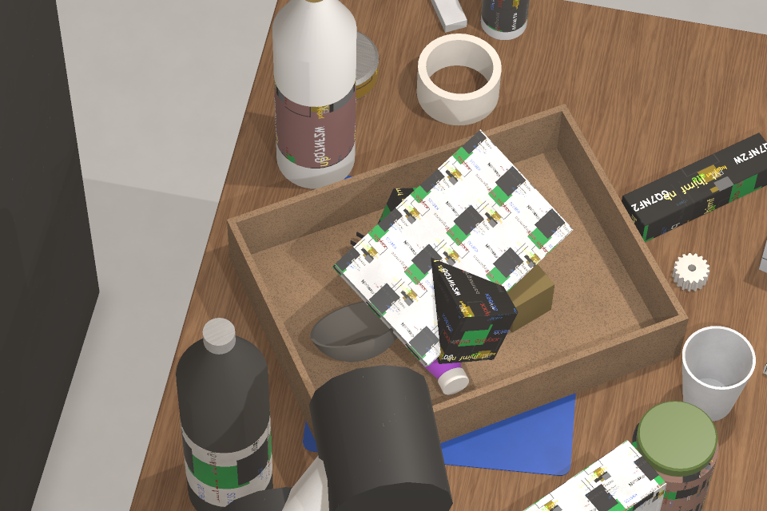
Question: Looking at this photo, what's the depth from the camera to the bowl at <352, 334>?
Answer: 8.7 feet

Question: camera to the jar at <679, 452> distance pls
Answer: 8.0 feet

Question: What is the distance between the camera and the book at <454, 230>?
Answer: 8.4 feet

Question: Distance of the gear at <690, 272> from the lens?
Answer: 8.8 feet

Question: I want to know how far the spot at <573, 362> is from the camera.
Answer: 8.4 feet

